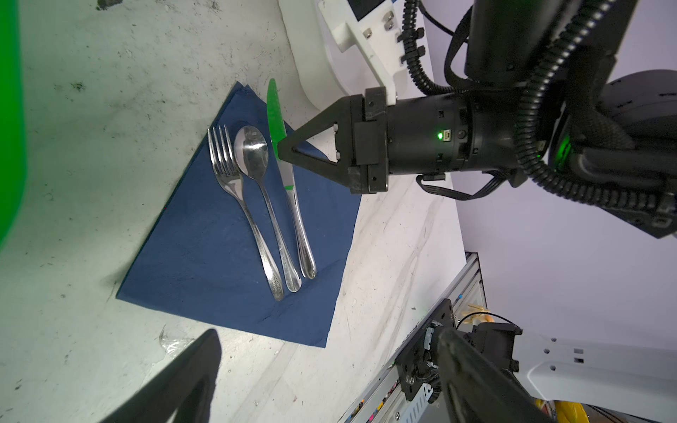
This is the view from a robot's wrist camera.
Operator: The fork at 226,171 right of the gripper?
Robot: no
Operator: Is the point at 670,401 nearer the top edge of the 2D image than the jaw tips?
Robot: No.
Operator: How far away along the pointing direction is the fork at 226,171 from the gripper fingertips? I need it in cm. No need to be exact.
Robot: The approach-axis offset between the TCP and the fork at 226,171 is 15 centimetres.
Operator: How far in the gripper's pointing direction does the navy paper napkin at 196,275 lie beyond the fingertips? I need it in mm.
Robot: The approach-axis offset between the TCP and the navy paper napkin at 196,275 is 94 millimetres.
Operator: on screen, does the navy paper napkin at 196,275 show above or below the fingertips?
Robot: The navy paper napkin at 196,275 appears above the fingertips in the shot.
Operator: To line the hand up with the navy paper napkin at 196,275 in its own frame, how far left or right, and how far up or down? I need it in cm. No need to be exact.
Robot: In the gripper's frame, pointing the fingers straight at the navy paper napkin at 196,275 calls for a shift of 11 centimetres to the left and 5 centimetres down.
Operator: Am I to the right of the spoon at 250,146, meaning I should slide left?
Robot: yes
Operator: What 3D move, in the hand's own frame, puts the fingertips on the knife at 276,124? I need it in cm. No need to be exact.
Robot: In the end effector's own frame, reaching the knife at 276,124 takes a move of 5 centimetres to the left, 5 centimetres up and 18 centimetres forward.
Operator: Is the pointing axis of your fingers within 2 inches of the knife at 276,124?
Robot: no
